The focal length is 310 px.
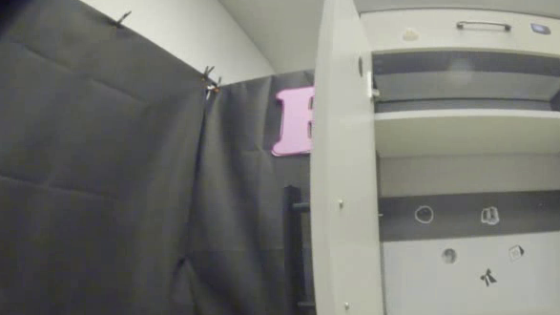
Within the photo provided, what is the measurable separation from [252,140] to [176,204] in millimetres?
377

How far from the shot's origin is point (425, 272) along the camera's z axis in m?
0.63

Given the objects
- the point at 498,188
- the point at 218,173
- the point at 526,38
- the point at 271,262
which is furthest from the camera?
the point at 218,173

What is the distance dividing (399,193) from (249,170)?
51.8 centimetres

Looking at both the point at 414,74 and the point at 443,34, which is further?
the point at 414,74

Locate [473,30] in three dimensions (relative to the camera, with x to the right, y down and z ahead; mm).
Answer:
(367, -341, 513)

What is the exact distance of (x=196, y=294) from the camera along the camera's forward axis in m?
0.94

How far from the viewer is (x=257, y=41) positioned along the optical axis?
2378mm

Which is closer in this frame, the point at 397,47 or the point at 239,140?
the point at 397,47

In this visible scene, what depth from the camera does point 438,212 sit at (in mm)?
664

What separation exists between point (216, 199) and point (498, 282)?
2.995 feet

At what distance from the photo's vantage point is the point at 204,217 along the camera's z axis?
1.02m

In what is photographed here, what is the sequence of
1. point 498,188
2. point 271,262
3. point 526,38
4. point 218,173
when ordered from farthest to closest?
point 218,173
point 271,262
point 498,188
point 526,38

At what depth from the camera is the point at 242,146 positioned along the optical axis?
108.5 cm

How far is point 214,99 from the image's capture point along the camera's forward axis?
1237mm

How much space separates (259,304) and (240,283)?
96 mm

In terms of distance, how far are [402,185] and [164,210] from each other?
0.84 meters

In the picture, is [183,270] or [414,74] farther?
[183,270]

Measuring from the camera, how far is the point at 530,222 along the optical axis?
570 millimetres

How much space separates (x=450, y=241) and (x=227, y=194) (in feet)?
2.36

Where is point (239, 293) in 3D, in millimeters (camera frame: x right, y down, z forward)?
(-154, 465, 878)

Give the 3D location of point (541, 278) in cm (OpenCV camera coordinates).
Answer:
(65.8, 33.4, 50.7)

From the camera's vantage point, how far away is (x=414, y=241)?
66.3cm
